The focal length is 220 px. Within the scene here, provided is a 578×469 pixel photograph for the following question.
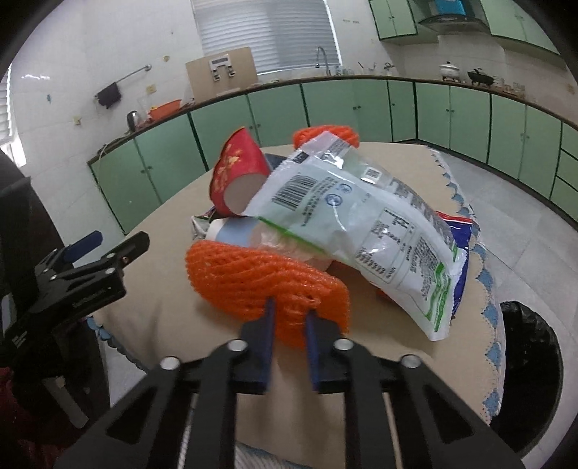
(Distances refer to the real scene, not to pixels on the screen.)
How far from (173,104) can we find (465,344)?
69.53 inches

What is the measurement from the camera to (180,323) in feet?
0.612

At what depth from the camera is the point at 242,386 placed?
0.207ft

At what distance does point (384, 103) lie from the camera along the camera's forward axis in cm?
166.7

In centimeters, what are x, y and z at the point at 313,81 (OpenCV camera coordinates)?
(19.0, -130.0, 139.3)

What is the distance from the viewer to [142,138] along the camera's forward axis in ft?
3.897

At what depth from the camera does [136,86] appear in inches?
48.27

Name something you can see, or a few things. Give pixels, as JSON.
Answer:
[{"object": "black bin", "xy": [531, 364]}, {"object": "orange foam net", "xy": [260, 285]}]

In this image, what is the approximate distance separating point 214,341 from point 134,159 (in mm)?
1677

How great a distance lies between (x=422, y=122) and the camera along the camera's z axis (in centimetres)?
182.0

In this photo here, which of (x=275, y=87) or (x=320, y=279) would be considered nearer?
(x=320, y=279)

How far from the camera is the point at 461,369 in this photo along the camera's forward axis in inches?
3.75

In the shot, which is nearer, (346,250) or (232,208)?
(346,250)

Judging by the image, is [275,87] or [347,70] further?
[347,70]

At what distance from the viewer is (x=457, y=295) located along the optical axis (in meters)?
0.133

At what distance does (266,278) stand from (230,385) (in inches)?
2.61

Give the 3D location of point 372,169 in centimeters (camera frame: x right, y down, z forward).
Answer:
(7.2, -6.7, 17.7)

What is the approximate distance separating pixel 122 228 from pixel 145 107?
3.624 ft
